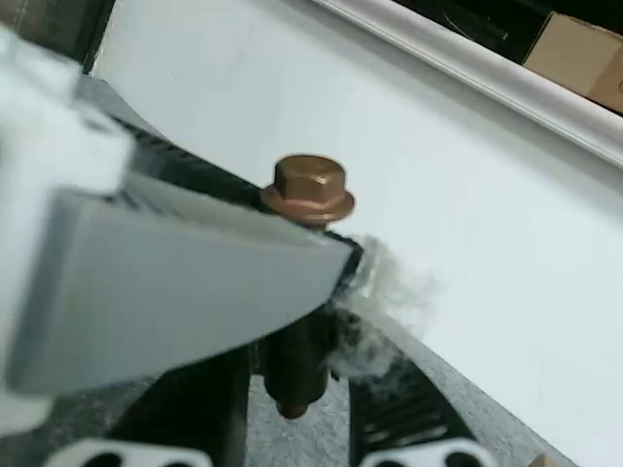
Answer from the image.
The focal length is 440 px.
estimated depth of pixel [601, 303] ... 39 centimetres
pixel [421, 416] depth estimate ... 9 centimetres
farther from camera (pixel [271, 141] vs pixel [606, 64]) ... pixel [271, 141]
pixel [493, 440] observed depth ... 38 centimetres
